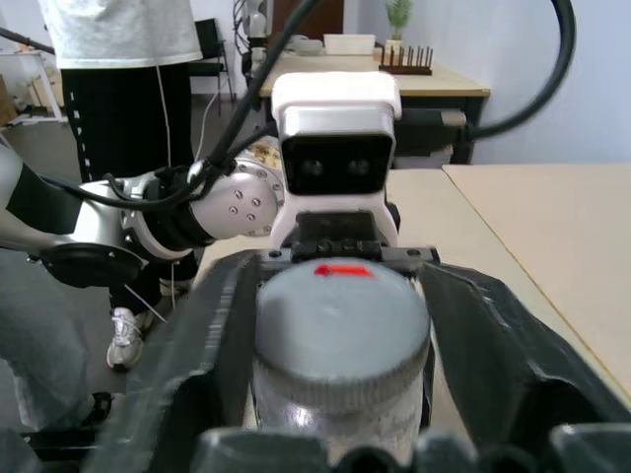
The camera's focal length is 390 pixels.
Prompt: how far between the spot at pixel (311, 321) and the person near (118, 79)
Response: roughly 100.9 cm

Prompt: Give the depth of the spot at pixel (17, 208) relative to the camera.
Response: Somewhere near 24.2 cm.

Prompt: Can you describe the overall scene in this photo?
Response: The photo shows an indoor room with pale wooden tables, a plant and some items on a table at the back. A white and black robot arm with a dark cable reaches in from the left, and a person in dark trousers stands behind it. A gripper's dark fingers and a lidded container fill the foreground.

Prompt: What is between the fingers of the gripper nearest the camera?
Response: A clear container with a grey lid that has a red mark on it.

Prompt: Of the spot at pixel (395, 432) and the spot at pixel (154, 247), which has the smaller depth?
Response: The closer one is the spot at pixel (395, 432).

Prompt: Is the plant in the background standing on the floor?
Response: No, it is on the table at the back.

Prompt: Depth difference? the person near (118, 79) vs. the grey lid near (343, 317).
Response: About 81.0 cm.

